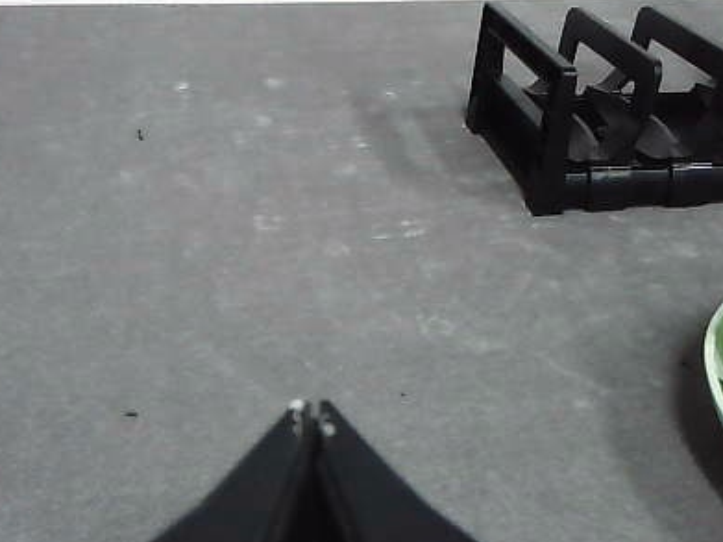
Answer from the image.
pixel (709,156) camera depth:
47.5 centimetres
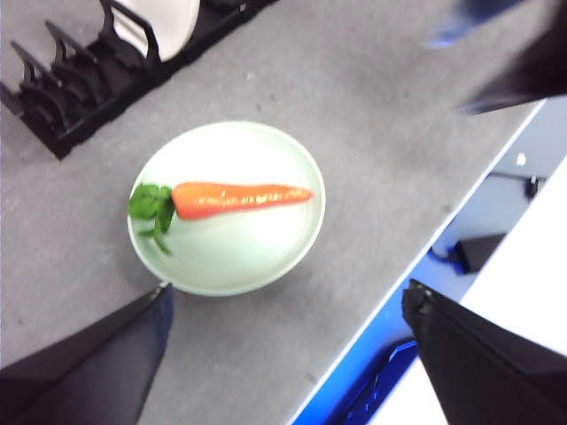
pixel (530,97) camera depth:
15.7 centimetres
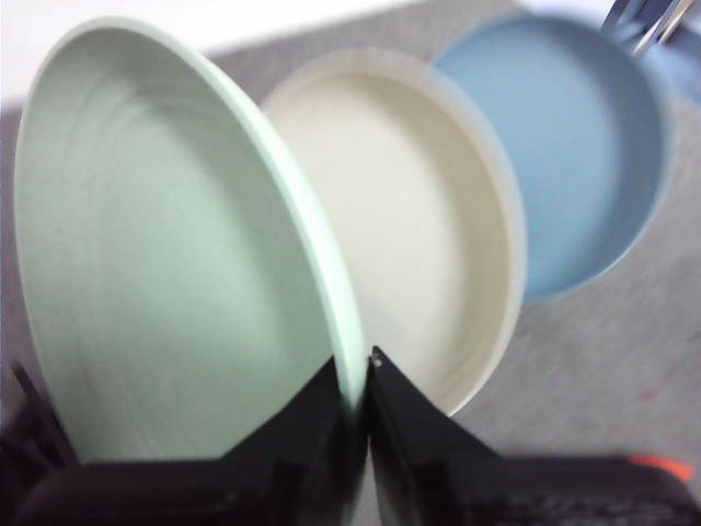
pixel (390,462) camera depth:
9.0 centimetres
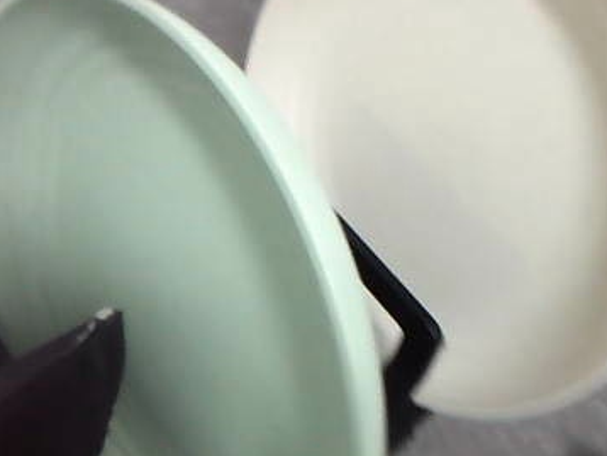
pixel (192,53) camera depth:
17.4 centimetres
